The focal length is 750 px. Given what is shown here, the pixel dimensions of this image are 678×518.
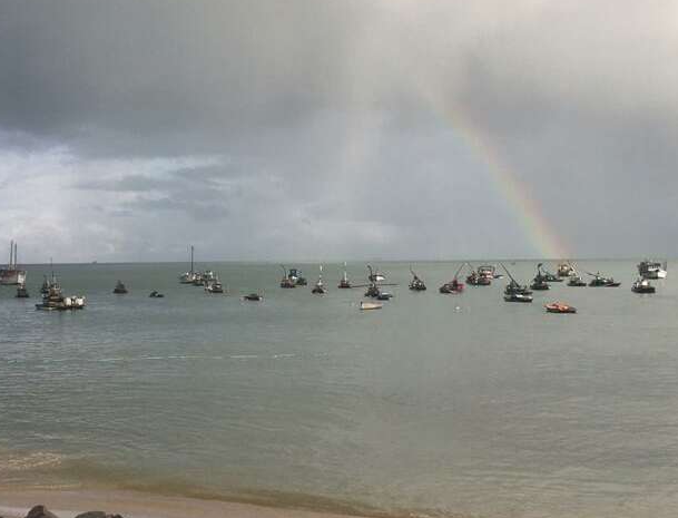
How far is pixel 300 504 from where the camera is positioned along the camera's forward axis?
2009 cm

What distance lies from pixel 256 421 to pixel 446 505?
13106mm

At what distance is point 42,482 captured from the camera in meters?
21.5

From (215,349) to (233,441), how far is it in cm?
3505

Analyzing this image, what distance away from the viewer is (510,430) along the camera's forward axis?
30259 mm

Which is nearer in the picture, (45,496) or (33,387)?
(45,496)

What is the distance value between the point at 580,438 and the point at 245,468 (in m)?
13.0

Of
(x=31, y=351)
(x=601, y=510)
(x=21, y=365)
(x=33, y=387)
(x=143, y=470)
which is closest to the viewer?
(x=601, y=510)

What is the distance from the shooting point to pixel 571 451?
2668 cm

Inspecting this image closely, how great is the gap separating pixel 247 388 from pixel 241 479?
752 inches

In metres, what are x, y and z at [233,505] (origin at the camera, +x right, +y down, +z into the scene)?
(-2.82, 6.50, 19.93)

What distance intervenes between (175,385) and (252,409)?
29.0 feet

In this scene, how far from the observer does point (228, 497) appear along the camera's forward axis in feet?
68.1

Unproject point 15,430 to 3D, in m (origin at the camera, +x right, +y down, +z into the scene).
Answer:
(-12.82, 6.80, 29.01)

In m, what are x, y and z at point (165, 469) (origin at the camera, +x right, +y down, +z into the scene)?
(-5.52, 6.66, 23.65)

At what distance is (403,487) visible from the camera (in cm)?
2170

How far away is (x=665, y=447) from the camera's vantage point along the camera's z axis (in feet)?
91.0

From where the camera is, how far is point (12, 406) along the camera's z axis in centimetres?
3478

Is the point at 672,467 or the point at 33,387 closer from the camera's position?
the point at 672,467

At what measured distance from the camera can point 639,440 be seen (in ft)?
94.7

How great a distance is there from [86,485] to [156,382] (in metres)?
21.9

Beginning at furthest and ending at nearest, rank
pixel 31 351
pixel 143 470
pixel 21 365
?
pixel 31 351, pixel 21 365, pixel 143 470
